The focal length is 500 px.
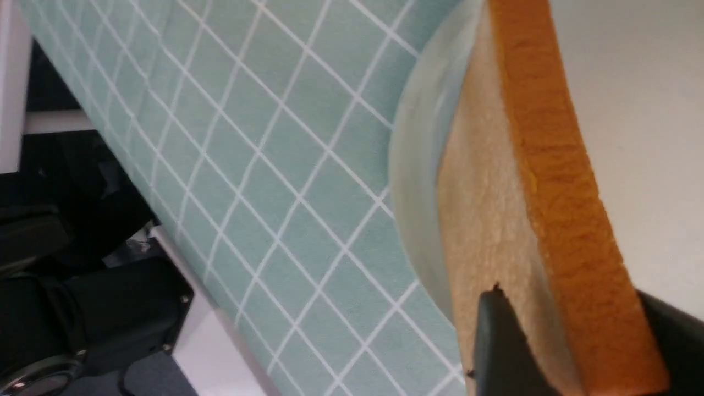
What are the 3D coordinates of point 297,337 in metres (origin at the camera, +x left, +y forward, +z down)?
(0.047, 0.358, 0.094)

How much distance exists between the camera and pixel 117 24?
45.1 cm

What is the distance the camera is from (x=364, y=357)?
0.316m

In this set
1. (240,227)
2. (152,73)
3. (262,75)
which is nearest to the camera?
(262,75)

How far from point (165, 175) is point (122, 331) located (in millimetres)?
135

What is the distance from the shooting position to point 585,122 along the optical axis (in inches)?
7.86

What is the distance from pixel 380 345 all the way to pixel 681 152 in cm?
19.3

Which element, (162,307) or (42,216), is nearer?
(42,216)

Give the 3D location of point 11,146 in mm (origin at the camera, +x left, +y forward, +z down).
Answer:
(563, 800, -97)

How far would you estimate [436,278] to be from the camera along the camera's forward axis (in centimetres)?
25.5

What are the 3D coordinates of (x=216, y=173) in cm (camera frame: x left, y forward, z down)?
(11.3, 38.8, -2.6)

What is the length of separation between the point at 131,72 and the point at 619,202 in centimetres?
41.6

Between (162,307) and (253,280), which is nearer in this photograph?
(253,280)

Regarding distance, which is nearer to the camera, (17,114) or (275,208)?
(275,208)

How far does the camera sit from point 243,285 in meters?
0.391

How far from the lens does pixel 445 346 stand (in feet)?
0.897

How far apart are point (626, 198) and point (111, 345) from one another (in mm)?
390

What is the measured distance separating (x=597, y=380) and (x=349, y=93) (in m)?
0.229

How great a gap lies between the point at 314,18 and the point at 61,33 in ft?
1.267

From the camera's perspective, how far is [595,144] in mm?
199

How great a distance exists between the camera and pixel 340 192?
30.3 cm

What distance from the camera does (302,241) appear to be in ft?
1.099

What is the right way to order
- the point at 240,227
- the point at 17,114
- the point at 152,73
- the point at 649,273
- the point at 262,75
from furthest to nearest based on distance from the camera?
the point at 17,114
the point at 152,73
the point at 240,227
the point at 262,75
the point at 649,273
